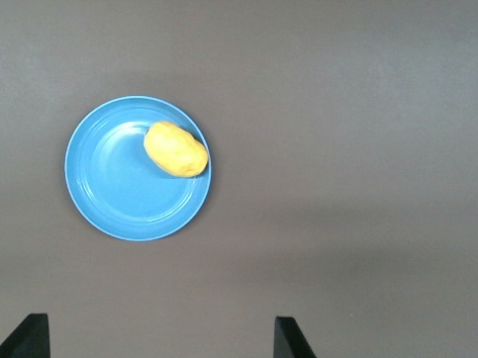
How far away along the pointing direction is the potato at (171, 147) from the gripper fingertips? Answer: 332mm
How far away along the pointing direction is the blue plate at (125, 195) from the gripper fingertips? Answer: 384mm
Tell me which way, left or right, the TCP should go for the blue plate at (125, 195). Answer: left
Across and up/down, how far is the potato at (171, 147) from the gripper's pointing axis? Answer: left 10mm, up 68mm
